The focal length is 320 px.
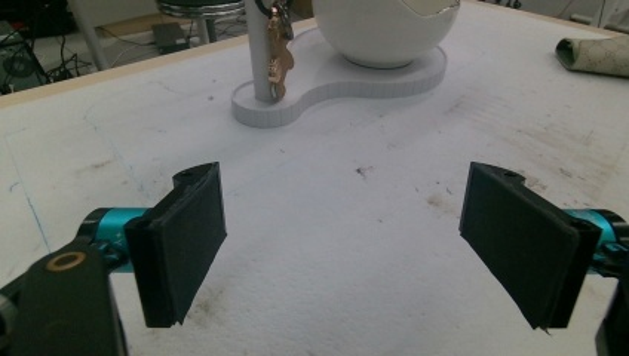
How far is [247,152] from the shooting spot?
235 millimetres

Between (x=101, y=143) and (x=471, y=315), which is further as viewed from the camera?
(x=101, y=143)

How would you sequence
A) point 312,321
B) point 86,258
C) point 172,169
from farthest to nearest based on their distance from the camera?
point 172,169 → point 312,321 → point 86,258

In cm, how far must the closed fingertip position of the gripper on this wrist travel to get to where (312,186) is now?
9.7

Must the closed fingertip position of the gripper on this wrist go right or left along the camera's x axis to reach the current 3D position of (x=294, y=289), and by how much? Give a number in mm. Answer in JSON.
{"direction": "left", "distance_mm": 19}

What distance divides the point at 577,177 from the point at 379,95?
0.540 ft

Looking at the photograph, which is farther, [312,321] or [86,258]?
[312,321]

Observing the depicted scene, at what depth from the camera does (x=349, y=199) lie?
202mm

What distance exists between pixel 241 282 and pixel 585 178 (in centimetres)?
24.0

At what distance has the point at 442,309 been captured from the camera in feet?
0.494

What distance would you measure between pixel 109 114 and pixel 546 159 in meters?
0.347

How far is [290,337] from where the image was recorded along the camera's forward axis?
13.9cm

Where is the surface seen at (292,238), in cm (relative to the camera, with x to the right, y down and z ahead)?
(-1.2, 3.3, 17.8)

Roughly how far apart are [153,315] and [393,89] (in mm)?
275

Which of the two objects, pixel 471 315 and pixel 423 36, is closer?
pixel 471 315

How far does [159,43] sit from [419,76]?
2.152 metres

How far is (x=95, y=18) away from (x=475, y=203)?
2.002m

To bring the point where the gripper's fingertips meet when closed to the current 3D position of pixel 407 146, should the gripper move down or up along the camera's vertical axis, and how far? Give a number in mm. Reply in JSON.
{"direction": "up", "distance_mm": 32}

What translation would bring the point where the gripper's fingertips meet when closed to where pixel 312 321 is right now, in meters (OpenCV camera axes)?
(-0.011, 0.057, 0.031)

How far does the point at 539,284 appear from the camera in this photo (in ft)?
0.241

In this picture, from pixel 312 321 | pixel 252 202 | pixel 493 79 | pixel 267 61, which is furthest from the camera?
pixel 493 79

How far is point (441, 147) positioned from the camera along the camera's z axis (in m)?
0.246

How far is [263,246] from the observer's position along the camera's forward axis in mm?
174

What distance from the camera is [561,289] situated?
0.224ft

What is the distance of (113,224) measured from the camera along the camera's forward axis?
78 millimetres

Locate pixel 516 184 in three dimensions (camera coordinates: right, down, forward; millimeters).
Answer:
(55, 2, 87)

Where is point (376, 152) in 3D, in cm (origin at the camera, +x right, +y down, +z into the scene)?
(4.5, -1.9, 24.0)
